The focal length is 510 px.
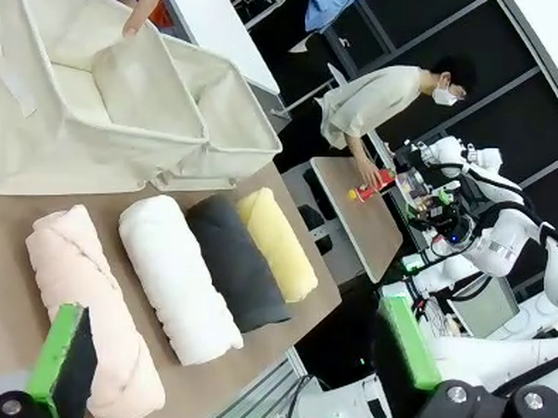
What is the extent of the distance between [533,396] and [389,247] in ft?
8.207

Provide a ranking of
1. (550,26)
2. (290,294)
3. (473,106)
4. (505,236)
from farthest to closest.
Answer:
(473,106), (550,26), (505,236), (290,294)

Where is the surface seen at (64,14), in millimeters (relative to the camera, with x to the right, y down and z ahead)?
(-269, -244, 575)

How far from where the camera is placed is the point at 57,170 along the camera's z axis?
50.8 centimetres

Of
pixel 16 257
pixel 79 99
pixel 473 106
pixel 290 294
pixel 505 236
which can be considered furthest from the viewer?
pixel 473 106

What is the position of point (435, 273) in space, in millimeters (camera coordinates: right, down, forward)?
(679, 282, 2147)

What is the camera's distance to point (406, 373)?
4.50 inches

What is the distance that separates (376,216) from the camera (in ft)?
8.547

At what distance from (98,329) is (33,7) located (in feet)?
1.252

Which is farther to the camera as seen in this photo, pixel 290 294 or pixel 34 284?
pixel 290 294

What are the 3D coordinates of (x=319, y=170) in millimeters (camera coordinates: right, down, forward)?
(177, -165, 2199)

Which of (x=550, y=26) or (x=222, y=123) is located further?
(x=550, y=26)

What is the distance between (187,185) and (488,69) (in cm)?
433.7

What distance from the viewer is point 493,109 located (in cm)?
439.2

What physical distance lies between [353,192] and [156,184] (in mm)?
1742

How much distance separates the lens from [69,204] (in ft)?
1.869

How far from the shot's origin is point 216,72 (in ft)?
3.210

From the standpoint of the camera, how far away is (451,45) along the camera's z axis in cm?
453.1

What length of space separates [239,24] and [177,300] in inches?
57.62

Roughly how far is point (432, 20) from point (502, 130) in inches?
48.23

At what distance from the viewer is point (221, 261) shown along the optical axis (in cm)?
73.8

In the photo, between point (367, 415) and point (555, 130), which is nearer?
point (367, 415)

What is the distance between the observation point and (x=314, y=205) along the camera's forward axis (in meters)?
2.686
